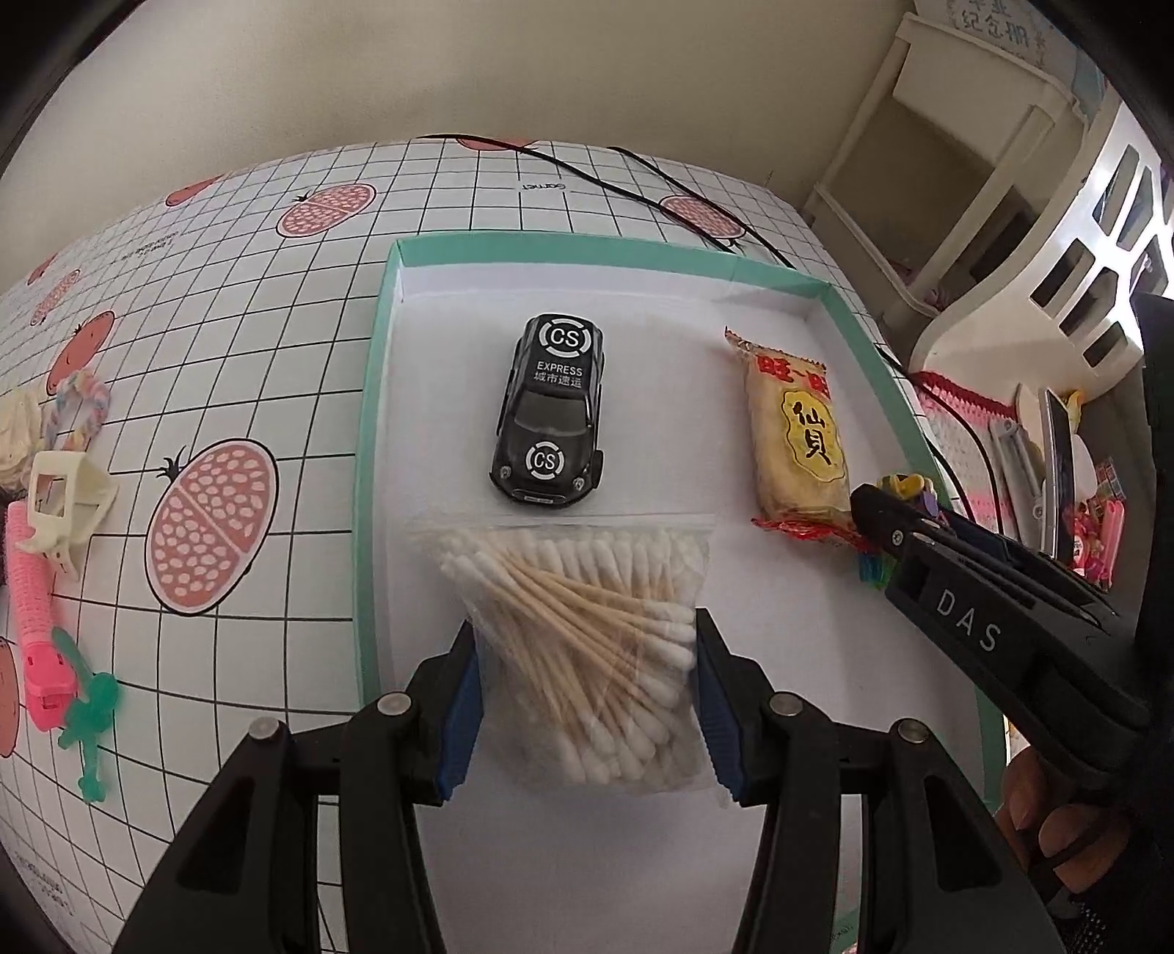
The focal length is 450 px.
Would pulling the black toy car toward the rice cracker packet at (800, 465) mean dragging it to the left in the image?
no
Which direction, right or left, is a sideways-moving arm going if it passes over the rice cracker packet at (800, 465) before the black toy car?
left
